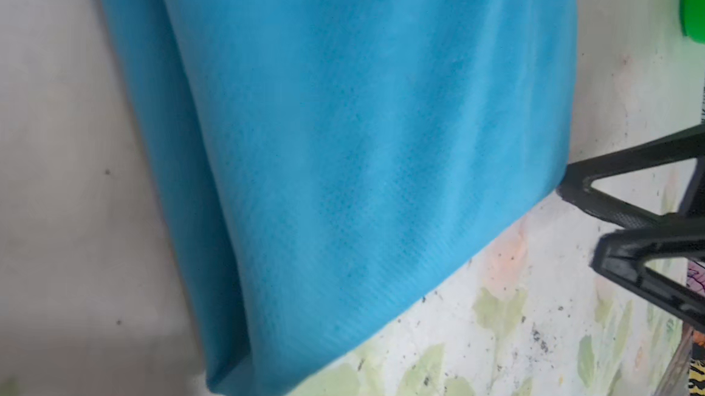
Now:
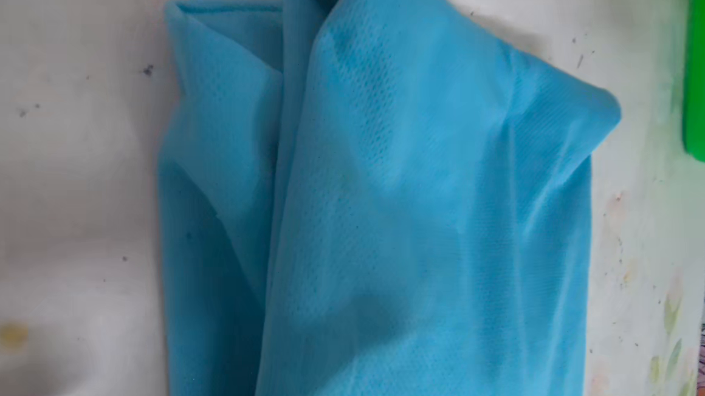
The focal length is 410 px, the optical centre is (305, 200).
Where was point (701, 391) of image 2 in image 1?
hidden
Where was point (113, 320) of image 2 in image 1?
out of view
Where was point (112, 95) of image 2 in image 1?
out of view
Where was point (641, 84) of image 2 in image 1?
out of view
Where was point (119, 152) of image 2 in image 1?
out of view
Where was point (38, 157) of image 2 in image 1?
out of view
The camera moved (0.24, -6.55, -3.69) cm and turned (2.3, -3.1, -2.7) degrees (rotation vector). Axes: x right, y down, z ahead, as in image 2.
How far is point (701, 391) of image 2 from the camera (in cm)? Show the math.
Same point in image 1: hidden, so can't triangulate
Estimated depth ≈ 58.7 cm
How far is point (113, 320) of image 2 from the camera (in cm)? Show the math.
Same point in image 1: out of view, so can't triangulate
Estimated depth ≈ 11.1 cm
